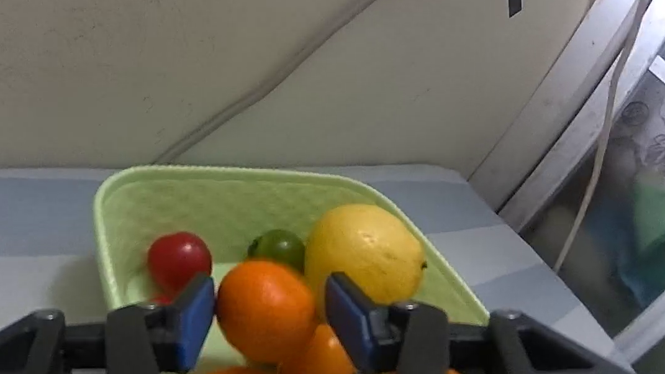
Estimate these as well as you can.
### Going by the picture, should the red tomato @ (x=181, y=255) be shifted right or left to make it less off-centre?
right

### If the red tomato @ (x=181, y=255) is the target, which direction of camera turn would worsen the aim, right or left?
right

